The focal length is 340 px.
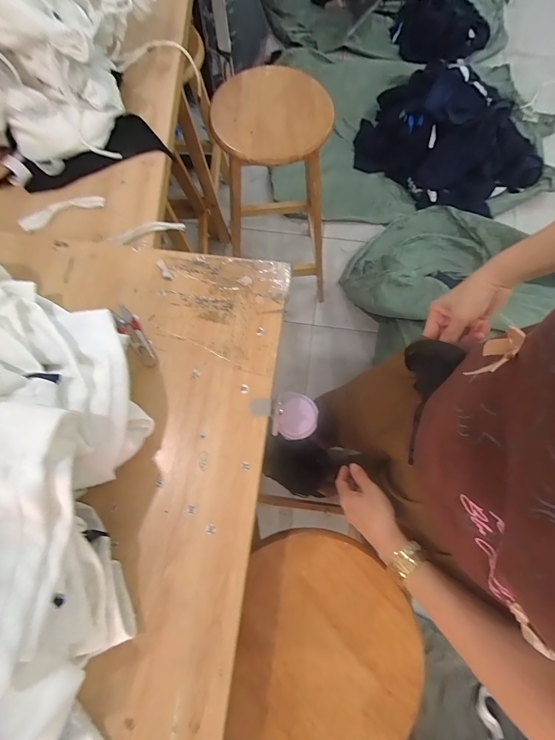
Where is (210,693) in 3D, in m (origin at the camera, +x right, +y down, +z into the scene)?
(-0.068, 0.327, 0.342)

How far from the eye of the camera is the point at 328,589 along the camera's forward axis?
45.8 cm

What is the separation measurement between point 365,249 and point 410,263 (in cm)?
18.8

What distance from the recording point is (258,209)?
1207mm

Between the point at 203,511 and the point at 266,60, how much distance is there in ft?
6.541

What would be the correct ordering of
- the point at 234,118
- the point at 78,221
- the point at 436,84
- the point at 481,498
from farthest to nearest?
the point at 436,84 → the point at 234,118 → the point at 78,221 → the point at 481,498

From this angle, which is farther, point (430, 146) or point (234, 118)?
point (430, 146)

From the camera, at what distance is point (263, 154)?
0.735 metres

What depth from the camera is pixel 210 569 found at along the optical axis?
0.377 m

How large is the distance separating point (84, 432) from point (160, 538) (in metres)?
0.154

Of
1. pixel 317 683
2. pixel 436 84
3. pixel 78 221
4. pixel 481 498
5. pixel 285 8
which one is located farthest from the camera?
pixel 285 8

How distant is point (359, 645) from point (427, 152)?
1618mm

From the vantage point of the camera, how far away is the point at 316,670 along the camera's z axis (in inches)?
16.97

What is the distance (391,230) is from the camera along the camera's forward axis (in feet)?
4.525

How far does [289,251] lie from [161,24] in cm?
78.2

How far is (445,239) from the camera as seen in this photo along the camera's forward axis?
53.10 inches

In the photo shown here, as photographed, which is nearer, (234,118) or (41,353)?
(41,353)

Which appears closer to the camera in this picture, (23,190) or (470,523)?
(470,523)

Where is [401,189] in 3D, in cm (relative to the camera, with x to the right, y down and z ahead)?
(52.1, -75.8, 142.6)

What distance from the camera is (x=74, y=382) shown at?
355 millimetres

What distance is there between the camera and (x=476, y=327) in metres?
0.449

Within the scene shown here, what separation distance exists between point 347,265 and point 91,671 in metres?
1.353

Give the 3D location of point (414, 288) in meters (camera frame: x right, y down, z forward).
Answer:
(0.411, -0.244, 1.013)
